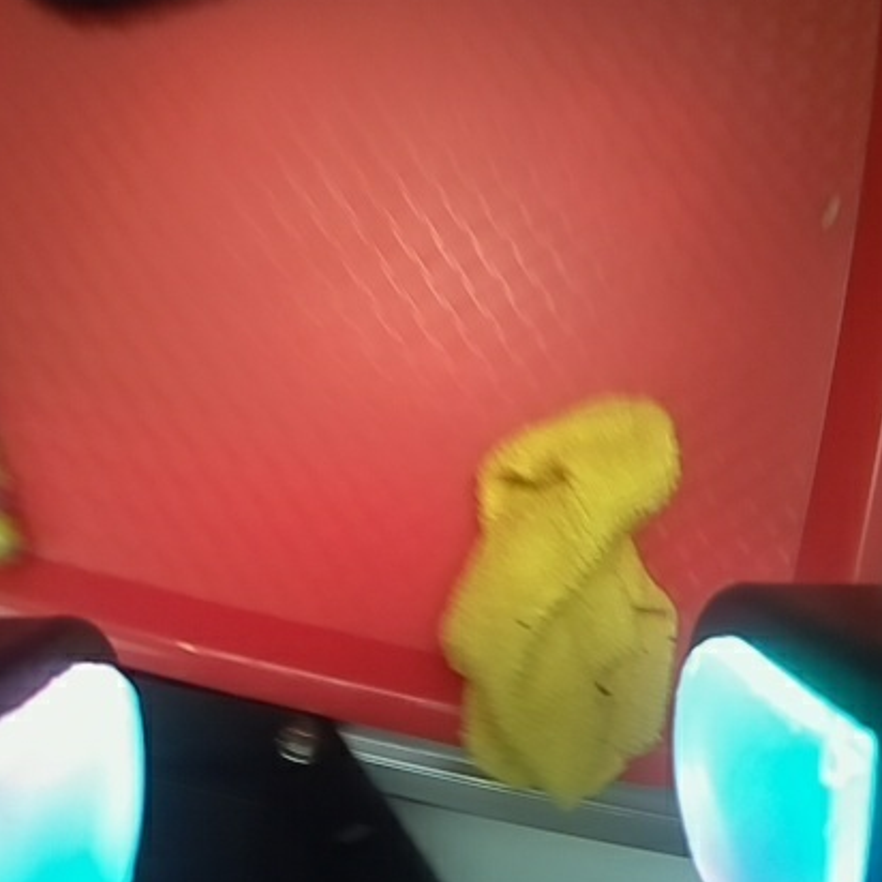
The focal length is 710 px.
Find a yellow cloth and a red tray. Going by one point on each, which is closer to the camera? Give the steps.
Yellow cloth: pixel (559, 630), depth ≈ 18.9 cm
Red tray: pixel (296, 230), depth ≈ 22.1 cm
Depths: 18.9 < 22.1
Closer: yellow cloth
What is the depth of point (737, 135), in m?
0.222
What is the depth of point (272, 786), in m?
0.193
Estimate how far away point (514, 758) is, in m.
0.189
